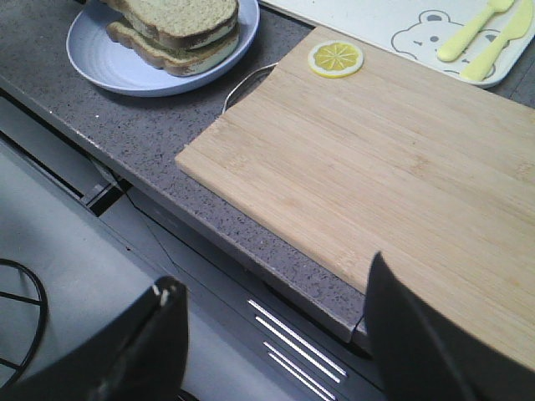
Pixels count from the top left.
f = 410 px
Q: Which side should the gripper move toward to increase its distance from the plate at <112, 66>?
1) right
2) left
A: 1
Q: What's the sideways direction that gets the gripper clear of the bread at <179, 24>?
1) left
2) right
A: 2
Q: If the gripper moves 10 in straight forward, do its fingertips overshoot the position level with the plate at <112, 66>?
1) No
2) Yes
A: 1
